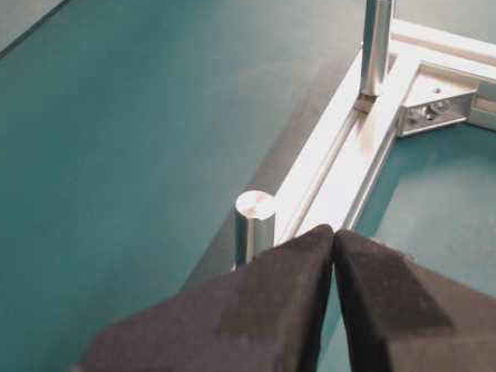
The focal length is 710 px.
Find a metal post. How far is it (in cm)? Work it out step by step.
Pixel: (254, 211)
Edges: (235, 228), (274, 228)
Apparent size = 274 − 235 = 39 px
Physical size ≈ 1.1 cm
Distance from the camera = focal length × physical size / apparent size = 710 × 1.1 / 39 = 20.0 cm
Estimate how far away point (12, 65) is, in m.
0.385
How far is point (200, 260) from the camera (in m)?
0.299
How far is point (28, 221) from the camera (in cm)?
30.8
